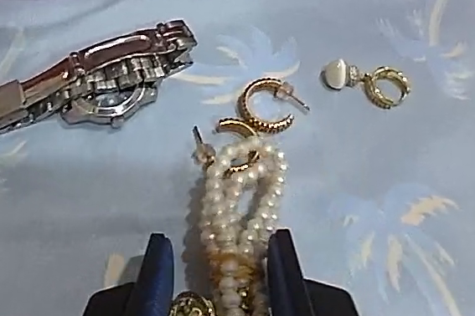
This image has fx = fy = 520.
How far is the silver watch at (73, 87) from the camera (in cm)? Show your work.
Actual size ≈ 2.0 cm
Opposite edges: (63, 58), (87, 123)
Size in pixels = √((87 - 63)² + (123 - 58)²) = 69 px
Distance = focal length · actual size / size in pixels = 520 · 2.0 / 69 = 15.1 cm
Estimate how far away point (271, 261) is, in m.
0.11
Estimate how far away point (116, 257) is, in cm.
13.2
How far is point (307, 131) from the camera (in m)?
0.16
